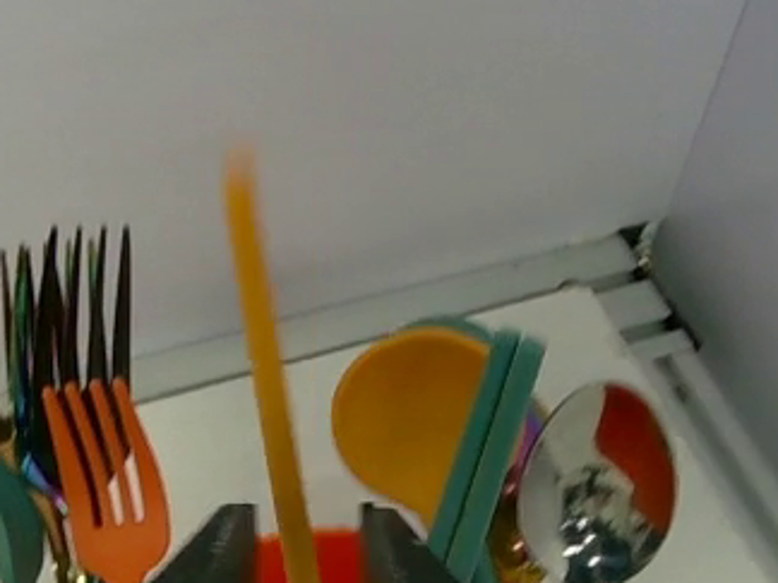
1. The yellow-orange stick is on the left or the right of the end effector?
left
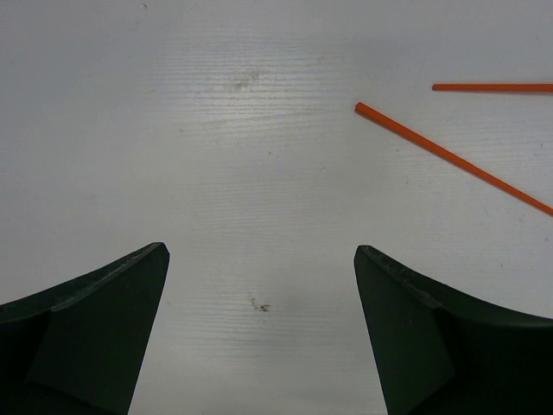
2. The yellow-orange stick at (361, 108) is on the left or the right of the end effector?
right
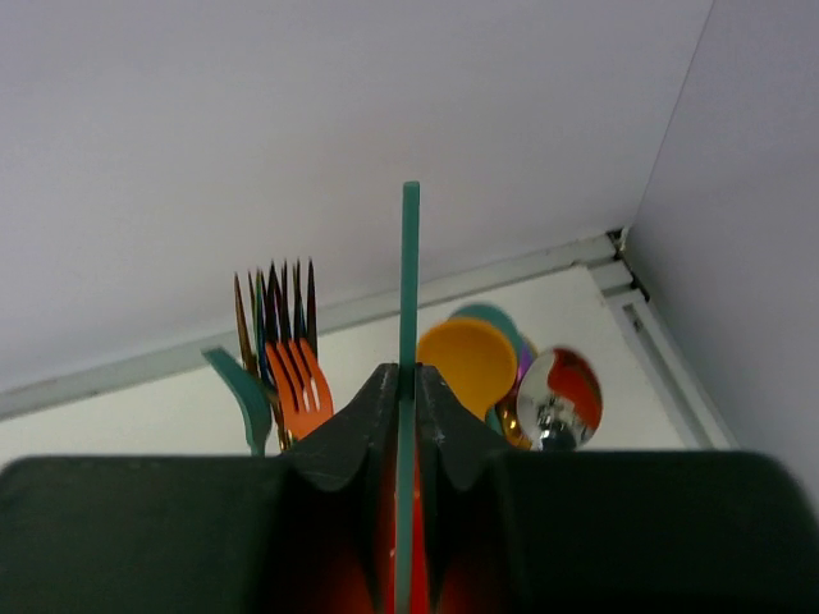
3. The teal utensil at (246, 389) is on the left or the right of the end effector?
left
